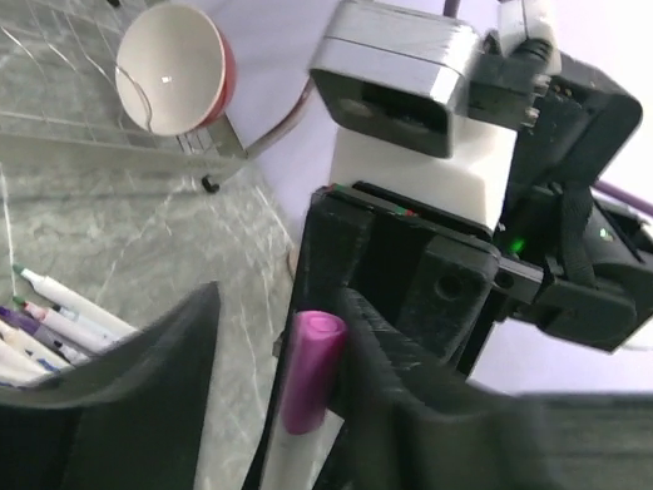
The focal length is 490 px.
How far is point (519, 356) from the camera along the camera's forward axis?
680mm

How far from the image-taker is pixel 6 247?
1.011 feet

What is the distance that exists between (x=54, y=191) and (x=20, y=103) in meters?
0.082

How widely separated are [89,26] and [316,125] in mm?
318

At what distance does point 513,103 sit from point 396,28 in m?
0.036

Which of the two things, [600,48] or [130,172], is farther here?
[600,48]

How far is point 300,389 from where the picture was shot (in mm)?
117

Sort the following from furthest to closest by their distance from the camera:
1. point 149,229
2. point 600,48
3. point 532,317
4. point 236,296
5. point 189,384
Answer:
1. point 600,48
2. point 236,296
3. point 149,229
4. point 532,317
5. point 189,384

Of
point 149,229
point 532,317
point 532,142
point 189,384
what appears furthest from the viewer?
point 149,229

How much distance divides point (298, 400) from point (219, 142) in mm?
455

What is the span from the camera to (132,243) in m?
0.408

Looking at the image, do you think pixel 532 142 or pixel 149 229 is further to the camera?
pixel 149 229

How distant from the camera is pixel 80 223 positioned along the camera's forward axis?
1.219 ft

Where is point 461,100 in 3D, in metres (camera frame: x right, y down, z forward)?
(0.035, -0.037, 0.128)

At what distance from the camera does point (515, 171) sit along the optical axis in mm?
210

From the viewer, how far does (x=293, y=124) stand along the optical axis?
51.0 centimetres

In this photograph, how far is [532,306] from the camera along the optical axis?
0.780 ft

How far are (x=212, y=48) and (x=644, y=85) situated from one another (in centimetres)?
48.3

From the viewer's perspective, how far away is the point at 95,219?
38.7 centimetres

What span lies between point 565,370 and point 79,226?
0.614 metres

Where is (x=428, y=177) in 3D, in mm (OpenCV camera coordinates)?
(32, -22, 159)

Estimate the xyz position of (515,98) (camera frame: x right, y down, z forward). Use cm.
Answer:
(4.8, -3.7, 12.7)

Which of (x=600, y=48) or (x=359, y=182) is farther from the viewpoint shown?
(x=600, y=48)
